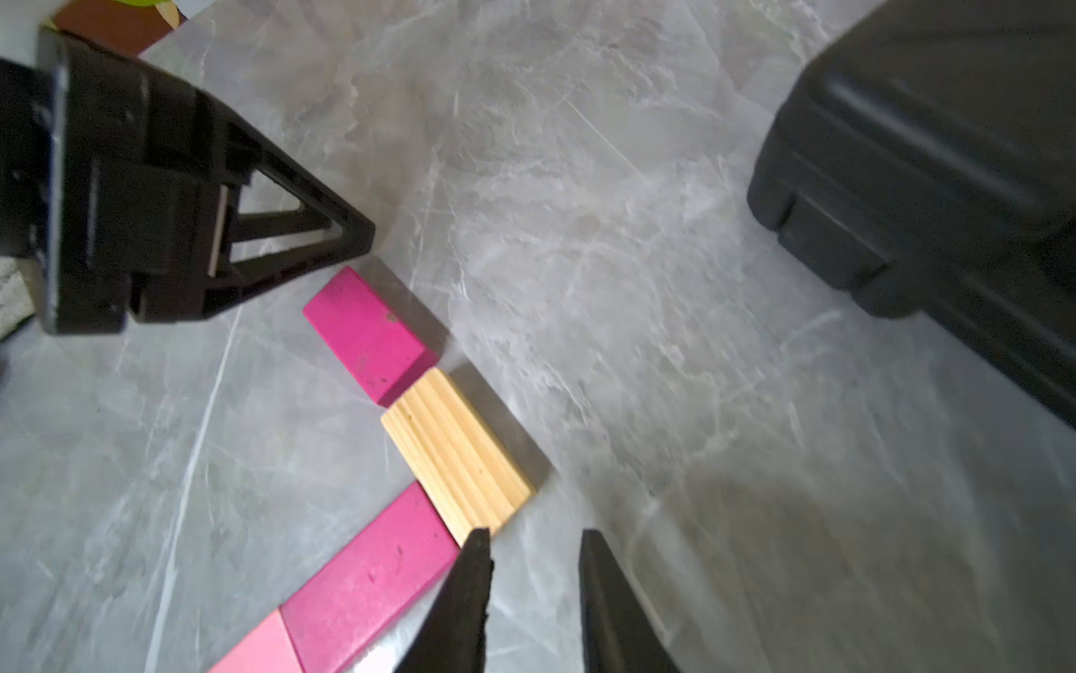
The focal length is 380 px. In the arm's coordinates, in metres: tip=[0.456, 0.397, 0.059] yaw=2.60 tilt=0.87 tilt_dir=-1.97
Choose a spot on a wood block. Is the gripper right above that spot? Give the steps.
Wood block: pixel (457, 452)
Going straight down, the gripper lands at: (556, 538)
Error right in the image ~ -0.034 m
Error up in the image ~ 0.027 m
Image right, in the arm's axes = (cos(yaw), sin(yaw)) = (cos(2.60), sin(2.60)) = (-0.857, 0.516)
Image up, in the arm's axes = (-sin(yaw), cos(yaw)) = (-0.516, -0.857)
Move = error right * image right + error up * image up = -0.034 * (-0.857, 0.516) + 0.027 * (-0.516, -0.857) = (0.015, -0.041) m
Goal = tip + move = (0.456, 0.397) + (0.015, -0.041) = (0.471, 0.356) m
Length of the move = sqrt(0.015**2 + (-0.041)**2) = 0.044 m
Lined up (within 0.02 m)? 0.044 >= 0.02, so no
